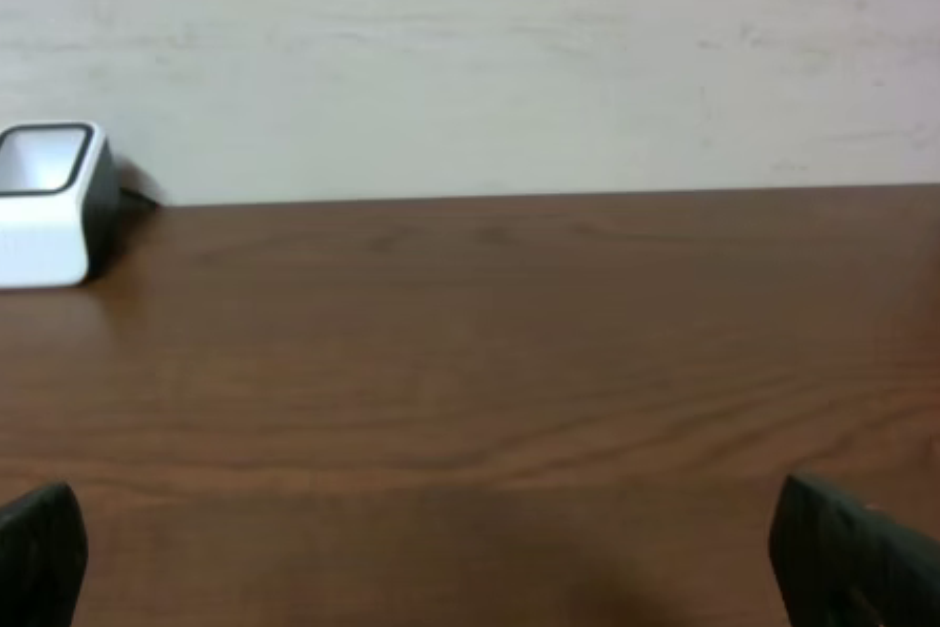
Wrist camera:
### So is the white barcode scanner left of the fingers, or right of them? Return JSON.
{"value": "left"}

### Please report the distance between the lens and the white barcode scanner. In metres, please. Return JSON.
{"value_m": 0.453}

